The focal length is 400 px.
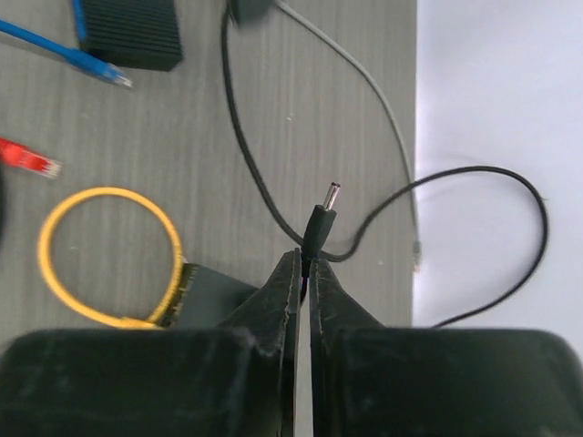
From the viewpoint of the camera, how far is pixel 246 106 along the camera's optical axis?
1.212 feet

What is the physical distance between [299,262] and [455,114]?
1.556ft

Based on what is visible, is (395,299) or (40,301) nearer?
(40,301)

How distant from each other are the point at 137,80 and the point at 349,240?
0.883 feet

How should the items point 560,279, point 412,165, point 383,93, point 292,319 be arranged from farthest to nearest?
1. point 412,165
2. point 383,93
3. point 560,279
4. point 292,319

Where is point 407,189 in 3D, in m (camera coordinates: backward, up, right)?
(-0.489, 0.036, 0.147)

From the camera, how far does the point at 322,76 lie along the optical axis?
436 millimetres

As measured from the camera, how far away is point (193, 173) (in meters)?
0.333

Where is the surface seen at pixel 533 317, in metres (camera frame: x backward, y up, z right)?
(-0.428, -0.112, 0.274)

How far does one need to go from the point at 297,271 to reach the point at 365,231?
35.7 centimetres

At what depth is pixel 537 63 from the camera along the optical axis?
0.449m

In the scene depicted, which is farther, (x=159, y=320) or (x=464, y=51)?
(x=464, y=51)

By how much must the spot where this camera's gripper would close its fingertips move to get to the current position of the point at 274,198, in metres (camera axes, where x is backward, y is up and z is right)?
(-0.236, 0.037, -0.021)

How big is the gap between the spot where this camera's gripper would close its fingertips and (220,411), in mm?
116

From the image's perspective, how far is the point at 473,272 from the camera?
48.5 centimetres

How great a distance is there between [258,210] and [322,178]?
9.3 cm

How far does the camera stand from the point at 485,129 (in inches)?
19.33

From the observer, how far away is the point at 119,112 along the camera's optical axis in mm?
298

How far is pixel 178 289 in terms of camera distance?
312 millimetres

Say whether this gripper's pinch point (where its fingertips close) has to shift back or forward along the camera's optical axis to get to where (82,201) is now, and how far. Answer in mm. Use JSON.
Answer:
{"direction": "forward", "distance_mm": 130}

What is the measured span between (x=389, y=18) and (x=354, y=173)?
0.231 meters

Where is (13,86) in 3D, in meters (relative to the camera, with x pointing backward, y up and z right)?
(-0.258, 0.084, -0.176)

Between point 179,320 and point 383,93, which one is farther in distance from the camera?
point 383,93

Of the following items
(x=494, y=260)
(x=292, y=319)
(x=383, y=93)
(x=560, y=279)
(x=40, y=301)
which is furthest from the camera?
(x=383, y=93)

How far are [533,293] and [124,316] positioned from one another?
0.421 meters

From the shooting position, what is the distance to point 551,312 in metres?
0.415

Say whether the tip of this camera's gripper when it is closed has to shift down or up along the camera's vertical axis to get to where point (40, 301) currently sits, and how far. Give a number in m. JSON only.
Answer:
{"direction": "down", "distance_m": 0.036}
